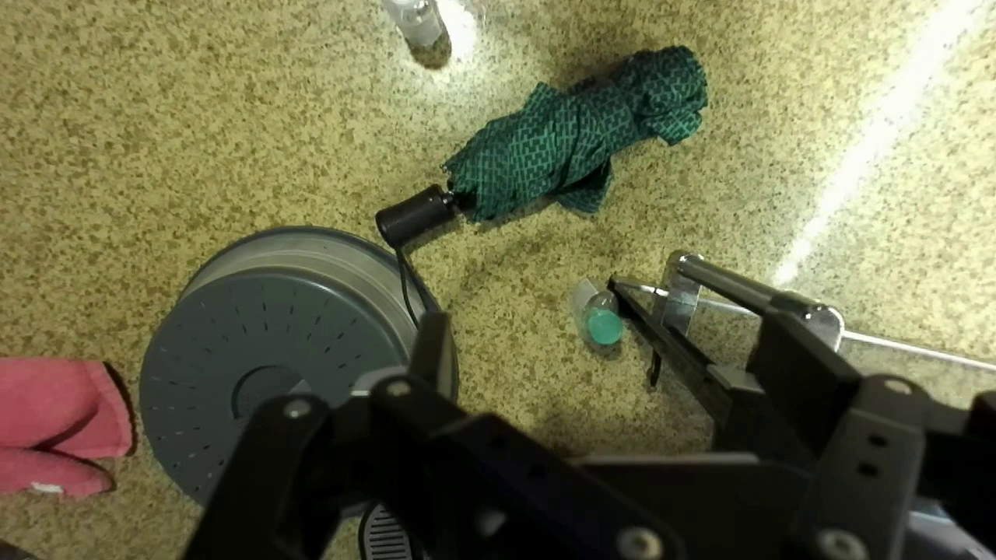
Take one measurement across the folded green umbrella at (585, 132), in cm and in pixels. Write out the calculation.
Physical size ≈ 20.6 cm
Endpoints: (471, 219), (693, 52)
Apparent size = √((693 - 471)² + (219 - 52)²) = 278 px
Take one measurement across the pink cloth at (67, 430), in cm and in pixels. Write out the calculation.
Physical size ≈ 12.4 cm
Endpoints: (67, 359), (67, 495)
Apparent size = 495 - 359 = 136 px
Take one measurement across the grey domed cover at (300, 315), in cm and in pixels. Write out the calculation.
Physical size ≈ 23.1 cm
Endpoints: (143, 424), (390, 254)
Apparent size = √((390 - 143)² + (424 - 254)²) = 300 px
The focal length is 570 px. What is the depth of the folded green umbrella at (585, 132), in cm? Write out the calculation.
Distance from the camera = focal length × physical size / apparent size = 570 × 20.6 / 278 = 42.2 cm
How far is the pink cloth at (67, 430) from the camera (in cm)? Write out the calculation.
Distance from the camera = focal length × physical size / apparent size = 570 × 12.4 / 136 = 52.0 cm
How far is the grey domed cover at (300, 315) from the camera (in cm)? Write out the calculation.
Distance from the camera = focal length × physical size / apparent size = 570 × 23.1 / 300 = 43.9 cm
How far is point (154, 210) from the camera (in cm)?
49.8
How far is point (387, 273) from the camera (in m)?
0.48
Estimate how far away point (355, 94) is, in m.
0.48
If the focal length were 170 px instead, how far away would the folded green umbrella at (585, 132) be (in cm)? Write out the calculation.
Distance from the camera = focal length × physical size / apparent size = 170 × 20.6 / 278 = 12.6 cm
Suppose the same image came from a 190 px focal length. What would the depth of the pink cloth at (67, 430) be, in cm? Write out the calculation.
Distance from the camera = focal length × physical size / apparent size = 190 × 12.4 / 136 = 17.3 cm
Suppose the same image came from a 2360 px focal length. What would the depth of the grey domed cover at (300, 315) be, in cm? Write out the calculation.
Distance from the camera = focal length × physical size / apparent size = 2360 × 23.1 / 300 = 181.7 cm
